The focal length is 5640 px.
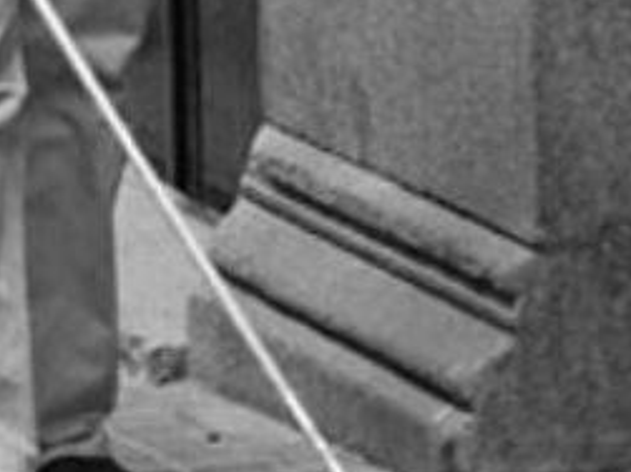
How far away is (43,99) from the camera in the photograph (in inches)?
266

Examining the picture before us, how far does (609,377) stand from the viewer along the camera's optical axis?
722 centimetres

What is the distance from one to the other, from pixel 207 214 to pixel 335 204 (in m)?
1.23

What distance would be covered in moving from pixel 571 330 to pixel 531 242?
13 centimetres

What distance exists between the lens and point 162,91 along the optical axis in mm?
9002

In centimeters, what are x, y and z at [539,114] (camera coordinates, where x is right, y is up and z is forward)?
(28, 15, 708)

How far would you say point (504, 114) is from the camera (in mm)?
7136

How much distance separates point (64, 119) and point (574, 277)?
0.76 meters

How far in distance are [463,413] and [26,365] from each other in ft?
2.58

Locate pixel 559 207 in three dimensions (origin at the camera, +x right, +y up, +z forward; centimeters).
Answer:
(31, 4, 712)

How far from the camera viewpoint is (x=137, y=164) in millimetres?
6161

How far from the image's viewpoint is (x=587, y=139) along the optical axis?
712 cm

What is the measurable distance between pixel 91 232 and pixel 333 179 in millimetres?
830

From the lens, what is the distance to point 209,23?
28.9 ft

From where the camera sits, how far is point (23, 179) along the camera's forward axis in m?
6.77

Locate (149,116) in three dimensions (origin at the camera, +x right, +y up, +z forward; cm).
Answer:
(-27, 19, 905)

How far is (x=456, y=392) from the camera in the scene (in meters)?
7.18

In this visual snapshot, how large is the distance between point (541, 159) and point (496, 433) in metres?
0.36
